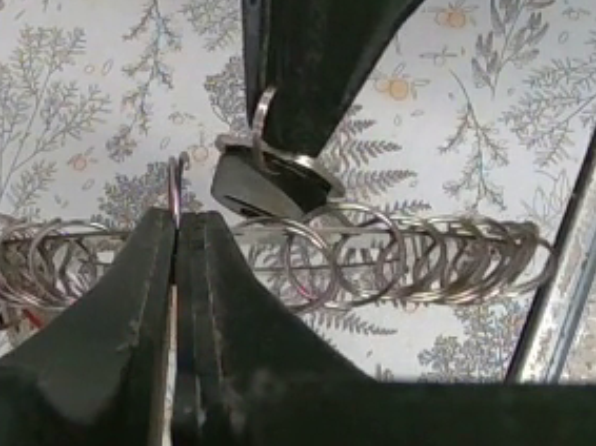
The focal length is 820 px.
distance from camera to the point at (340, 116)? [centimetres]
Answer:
Approximately 14.6 centimetres.
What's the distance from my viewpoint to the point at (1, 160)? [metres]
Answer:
The camera is 0.477 metres from the point at (1, 160).
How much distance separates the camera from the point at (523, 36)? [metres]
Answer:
The camera is 0.493 metres from the point at (523, 36).
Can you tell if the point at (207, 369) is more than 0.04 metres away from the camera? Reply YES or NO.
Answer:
YES
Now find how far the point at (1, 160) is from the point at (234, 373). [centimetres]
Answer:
43.8 centimetres
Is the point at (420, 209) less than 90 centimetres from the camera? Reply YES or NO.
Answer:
YES
